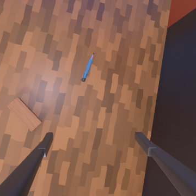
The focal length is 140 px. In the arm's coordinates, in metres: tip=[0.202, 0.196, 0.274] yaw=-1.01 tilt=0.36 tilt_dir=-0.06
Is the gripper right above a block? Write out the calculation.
Block: pixel (24, 114)
Spot straight below the gripper: (64, 117)
Error right in the picture ≈ -0.107 m
Error up in the picture ≈ 0.014 m
Picture right, in the arm's axes = (cos(yaw), sin(yaw)) = (cos(-1.01), sin(-1.01)) = (0.532, -0.847)
Picture up, in the arm's axes = (-sin(yaw), cos(yaw)) = (0.847, 0.532)
Move = error right * picture right + error up * picture up = -0.107 * (0.532, -0.847) + 0.014 * (0.847, 0.532) = (-0.045, 0.098) m
New position = tip + move = (0.202, 0.196) + (-0.045, 0.098) = (0.157, 0.294) m
Distance to move = sqrt((-0.045)^2 + 0.098^2) = 0.108 m
Lined up (within 0.02 m)? 0.108 >= 0.02, so no
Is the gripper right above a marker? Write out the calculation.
Marker: pixel (88, 68)
Spot straight below the gripper: (64, 117)
Error right in the picture ≈ 0.072 m
Error up in the picture ≈ 0.148 m
Picture right, in the arm's axes = (cos(yaw), sin(yaw)) = (cos(-1.01), sin(-1.01)) = (0.532, -0.847)
Picture up, in the arm's axes = (-sin(yaw), cos(yaw)) = (0.847, 0.532)
Move = error right * picture right + error up * picture up = 0.072 * (0.532, -0.847) + 0.148 * (0.847, 0.532) = (0.164, 0.018) m
New position = tip + move = (0.202, 0.196) + (0.164, 0.018) = (0.366, 0.214) m
Distance to move = sqrt(0.164^2 + 0.018^2) = 0.165 m
Lined up (within 0.02 m)? 0.165 >= 0.02, so no
